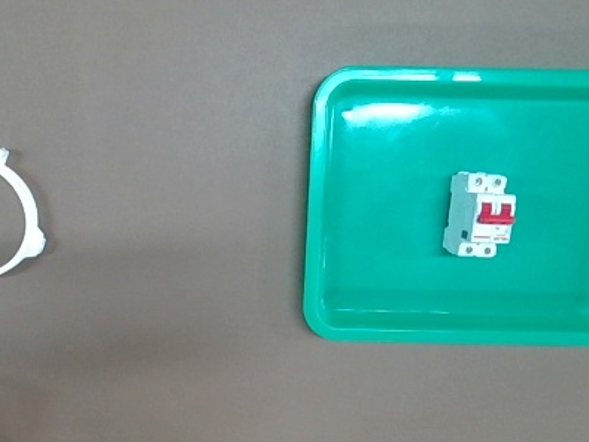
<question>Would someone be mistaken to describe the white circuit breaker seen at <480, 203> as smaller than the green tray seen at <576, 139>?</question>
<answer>no</answer>
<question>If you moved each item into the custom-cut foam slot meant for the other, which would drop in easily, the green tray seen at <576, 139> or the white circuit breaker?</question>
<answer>the white circuit breaker</answer>
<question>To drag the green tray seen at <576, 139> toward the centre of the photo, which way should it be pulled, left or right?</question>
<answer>left</answer>
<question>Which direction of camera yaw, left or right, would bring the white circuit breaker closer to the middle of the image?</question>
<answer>right</answer>
